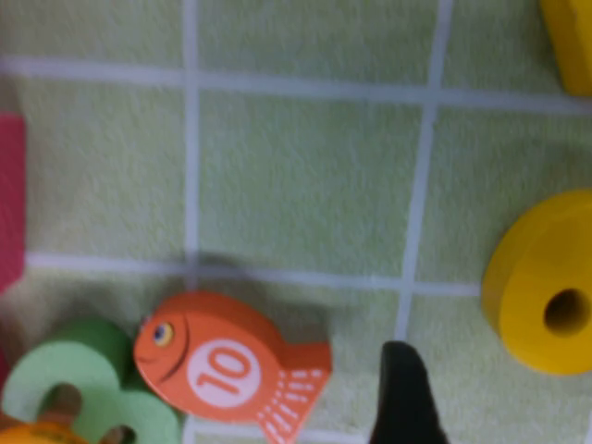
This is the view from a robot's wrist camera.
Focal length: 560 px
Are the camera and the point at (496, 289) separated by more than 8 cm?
Yep
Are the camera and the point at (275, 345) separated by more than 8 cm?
Yep
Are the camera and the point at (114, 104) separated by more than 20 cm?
Nope
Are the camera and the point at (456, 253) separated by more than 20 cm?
Nope
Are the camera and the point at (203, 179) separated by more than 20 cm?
Nope
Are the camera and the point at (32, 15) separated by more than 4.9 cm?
Yep
